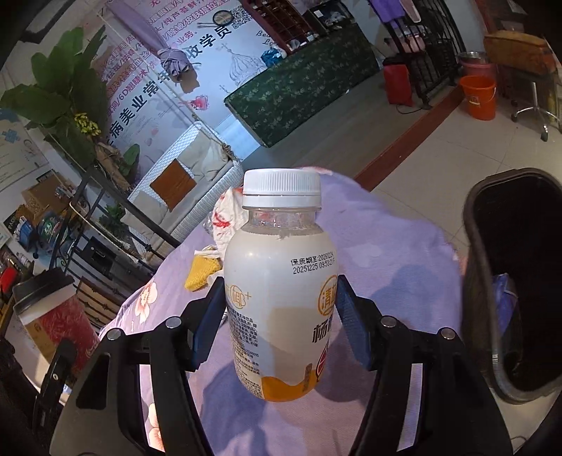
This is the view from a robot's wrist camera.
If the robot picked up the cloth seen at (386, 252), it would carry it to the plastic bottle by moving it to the left in the frame.
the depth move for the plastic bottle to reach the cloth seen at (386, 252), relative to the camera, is farther
